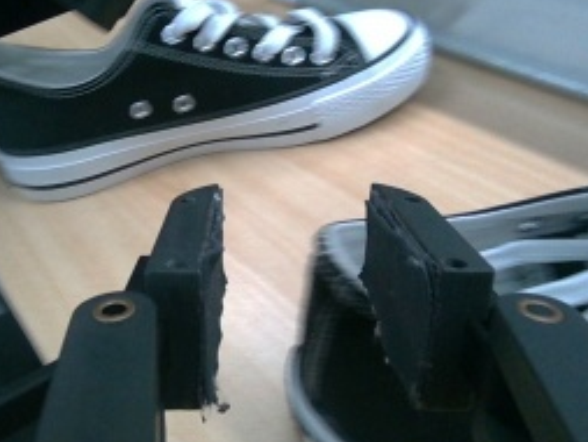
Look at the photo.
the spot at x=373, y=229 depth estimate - 9.9 centimetres
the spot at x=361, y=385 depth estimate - 12.9 centimetres
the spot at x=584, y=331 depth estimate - 7.0 centimetres
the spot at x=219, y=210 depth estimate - 10.3 centimetres
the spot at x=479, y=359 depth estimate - 7.6 centimetres
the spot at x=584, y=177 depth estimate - 25.7 centimetres
